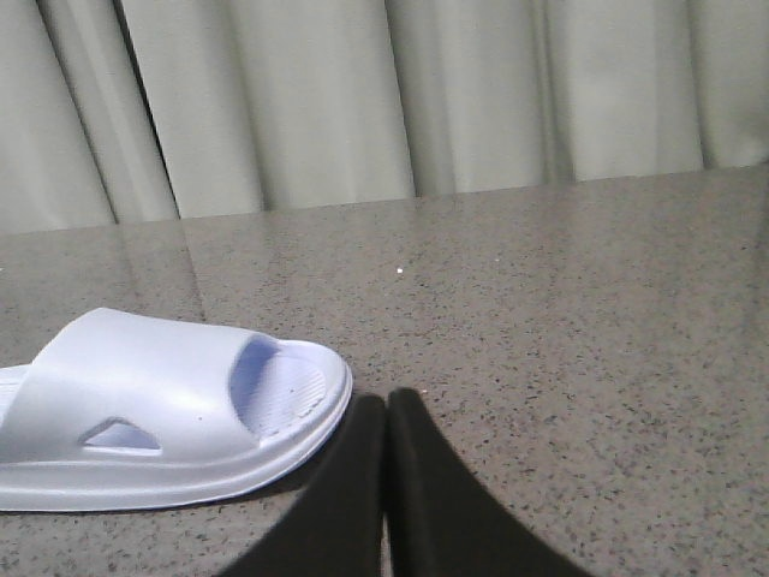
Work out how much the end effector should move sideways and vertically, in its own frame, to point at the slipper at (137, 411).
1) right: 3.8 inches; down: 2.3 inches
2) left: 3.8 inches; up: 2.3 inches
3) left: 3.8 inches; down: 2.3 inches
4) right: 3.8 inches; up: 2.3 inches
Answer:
3) left: 3.8 inches; down: 2.3 inches
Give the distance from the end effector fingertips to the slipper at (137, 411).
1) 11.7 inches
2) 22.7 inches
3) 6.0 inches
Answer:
3) 6.0 inches
